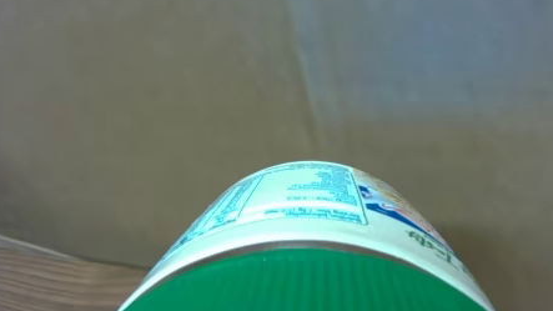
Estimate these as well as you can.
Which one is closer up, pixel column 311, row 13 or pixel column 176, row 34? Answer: Pixel column 311, row 13
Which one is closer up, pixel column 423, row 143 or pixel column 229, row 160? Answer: Pixel column 423, row 143
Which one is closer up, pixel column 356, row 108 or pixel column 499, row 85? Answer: Pixel column 499, row 85
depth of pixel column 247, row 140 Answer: 0.230 m
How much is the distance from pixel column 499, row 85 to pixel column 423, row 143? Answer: 0.041 m
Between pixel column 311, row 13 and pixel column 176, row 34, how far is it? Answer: 0.079 m
